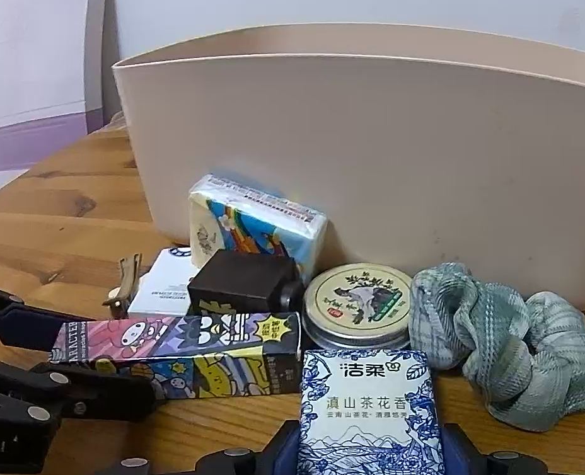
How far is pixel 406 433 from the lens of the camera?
125mm

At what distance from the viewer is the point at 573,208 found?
0.557 feet

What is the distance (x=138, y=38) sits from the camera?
75.2cm

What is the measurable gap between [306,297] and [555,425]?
12.0cm

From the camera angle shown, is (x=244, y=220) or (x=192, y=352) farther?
(x=244, y=220)

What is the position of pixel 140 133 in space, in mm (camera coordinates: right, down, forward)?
(-87, -61, 255)

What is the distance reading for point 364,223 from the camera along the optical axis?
0.216m

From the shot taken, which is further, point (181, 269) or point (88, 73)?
point (88, 73)

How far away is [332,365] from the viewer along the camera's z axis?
5.97 inches

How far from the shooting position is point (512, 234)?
189 millimetres

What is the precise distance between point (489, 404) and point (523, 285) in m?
0.067

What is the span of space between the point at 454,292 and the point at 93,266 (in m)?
0.235

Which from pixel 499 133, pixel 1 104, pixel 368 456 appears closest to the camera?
pixel 368 456

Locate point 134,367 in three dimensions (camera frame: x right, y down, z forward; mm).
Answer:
(-65, 49, 178)

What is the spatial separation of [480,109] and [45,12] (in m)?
0.851

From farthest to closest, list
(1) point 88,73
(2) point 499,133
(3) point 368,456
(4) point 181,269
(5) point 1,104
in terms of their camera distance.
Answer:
(5) point 1,104 → (1) point 88,73 → (4) point 181,269 → (2) point 499,133 → (3) point 368,456

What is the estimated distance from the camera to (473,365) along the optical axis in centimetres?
14.1

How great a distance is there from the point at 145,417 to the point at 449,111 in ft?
0.560

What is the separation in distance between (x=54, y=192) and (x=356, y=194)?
0.352m

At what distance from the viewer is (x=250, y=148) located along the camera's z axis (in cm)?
22.1

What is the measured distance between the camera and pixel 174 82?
221mm

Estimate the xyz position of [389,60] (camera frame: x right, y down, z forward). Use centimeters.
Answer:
(3.4, -6.9, 16.9)

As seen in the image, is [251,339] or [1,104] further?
[1,104]
